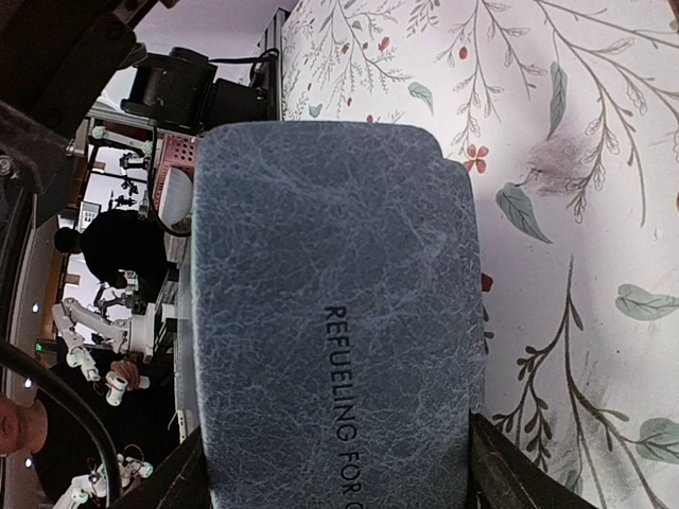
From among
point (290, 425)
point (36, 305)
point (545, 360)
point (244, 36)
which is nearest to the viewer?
point (290, 425)

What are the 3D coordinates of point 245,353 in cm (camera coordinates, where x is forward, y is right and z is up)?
(7.7, -2.1, -2.3)

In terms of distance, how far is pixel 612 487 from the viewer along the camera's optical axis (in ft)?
0.251

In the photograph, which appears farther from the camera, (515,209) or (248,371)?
(515,209)

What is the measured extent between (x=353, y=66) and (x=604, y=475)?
0.283 metres

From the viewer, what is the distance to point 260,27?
0.497 metres

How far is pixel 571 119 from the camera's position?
11.1 centimetres

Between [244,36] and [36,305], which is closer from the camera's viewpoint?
[244,36]

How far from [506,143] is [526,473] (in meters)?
0.123

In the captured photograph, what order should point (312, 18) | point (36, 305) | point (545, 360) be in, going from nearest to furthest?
point (545, 360), point (312, 18), point (36, 305)

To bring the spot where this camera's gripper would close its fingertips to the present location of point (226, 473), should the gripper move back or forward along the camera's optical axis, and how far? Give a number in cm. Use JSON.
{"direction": "back", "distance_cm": 2.2}

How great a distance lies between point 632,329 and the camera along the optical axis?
0.281 feet

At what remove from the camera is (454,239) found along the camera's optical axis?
88 millimetres

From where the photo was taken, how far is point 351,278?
8.2cm

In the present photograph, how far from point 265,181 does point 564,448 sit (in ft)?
0.415

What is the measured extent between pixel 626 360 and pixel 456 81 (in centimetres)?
14.6

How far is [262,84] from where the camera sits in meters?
0.421

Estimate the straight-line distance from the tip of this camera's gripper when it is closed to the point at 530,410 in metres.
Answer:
0.069

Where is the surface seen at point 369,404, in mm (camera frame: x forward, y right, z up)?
(78, 7, -35)

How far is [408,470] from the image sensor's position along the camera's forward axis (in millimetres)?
77

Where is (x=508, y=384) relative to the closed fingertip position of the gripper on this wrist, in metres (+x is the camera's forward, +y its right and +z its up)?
(0.027, 0.061, 0.003)

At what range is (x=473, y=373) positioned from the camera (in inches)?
3.33

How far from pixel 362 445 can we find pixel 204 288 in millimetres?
52

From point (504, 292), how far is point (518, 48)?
0.357ft

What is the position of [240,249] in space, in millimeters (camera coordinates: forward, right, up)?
(80, -23, 1)

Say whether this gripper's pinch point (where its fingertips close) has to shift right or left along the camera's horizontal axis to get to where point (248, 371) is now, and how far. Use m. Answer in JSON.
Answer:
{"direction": "left", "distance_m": 0.022}

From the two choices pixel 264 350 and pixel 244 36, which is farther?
pixel 244 36
